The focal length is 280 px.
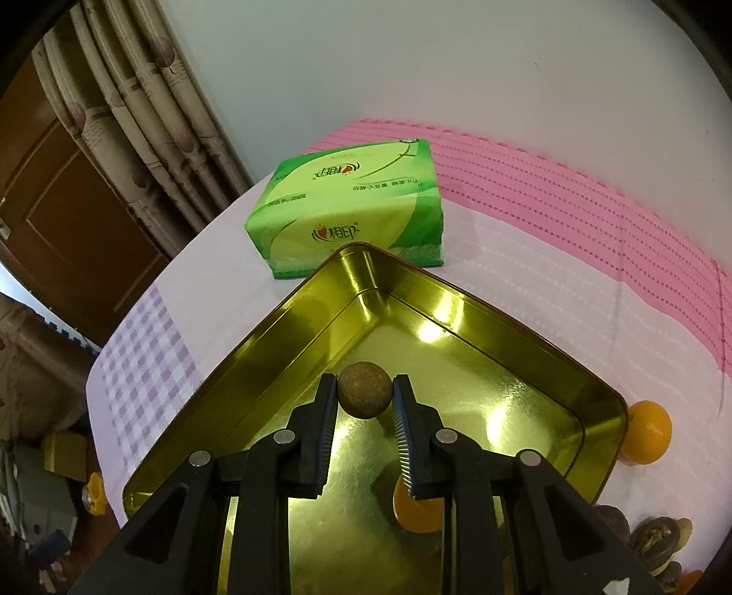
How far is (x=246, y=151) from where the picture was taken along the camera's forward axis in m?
0.773

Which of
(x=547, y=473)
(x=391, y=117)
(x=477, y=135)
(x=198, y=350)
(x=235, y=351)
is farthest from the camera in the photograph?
(x=391, y=117)

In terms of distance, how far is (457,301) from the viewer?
0.129 metres

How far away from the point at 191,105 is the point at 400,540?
1.113 m

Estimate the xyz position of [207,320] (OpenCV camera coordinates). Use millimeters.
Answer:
(-136, 8, 219)

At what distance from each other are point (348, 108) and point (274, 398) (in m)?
0.461

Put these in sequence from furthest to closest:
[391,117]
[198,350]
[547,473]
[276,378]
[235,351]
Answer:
[391,117], [198,350], [276,378], [235,351], [547,473]

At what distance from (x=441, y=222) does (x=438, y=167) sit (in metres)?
0.152

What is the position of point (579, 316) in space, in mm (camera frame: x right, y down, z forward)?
(146, 4, 147)

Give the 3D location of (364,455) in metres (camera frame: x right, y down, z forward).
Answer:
(0.001, 0.078, 0.138)

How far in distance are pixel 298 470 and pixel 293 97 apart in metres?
0.621

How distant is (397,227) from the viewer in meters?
0.160

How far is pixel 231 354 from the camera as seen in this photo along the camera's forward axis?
0.133 meters

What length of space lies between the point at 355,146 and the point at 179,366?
9.13 inches

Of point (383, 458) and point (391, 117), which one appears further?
point (391, 117)

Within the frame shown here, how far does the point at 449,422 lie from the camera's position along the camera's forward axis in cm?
13.5

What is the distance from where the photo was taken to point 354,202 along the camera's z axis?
15.6cm

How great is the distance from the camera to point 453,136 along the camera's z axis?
0.293 metres

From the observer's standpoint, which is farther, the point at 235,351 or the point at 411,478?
the point at 235,351

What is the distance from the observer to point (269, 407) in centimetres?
16.0

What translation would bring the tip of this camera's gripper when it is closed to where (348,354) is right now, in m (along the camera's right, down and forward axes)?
(-0.009, -0.010, 0.041)

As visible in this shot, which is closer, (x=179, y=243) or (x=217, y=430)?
(x=217, y=430)

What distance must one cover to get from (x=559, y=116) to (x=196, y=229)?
1078mm

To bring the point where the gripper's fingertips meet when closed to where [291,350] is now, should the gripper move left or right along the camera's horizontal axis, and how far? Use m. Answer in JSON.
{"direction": "left", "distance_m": 0.043}

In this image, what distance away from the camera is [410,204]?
5.84 inches

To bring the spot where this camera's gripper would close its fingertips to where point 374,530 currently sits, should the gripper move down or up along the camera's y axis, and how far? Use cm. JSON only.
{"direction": "down", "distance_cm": 7.8}

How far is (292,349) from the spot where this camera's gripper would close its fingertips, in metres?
0.055
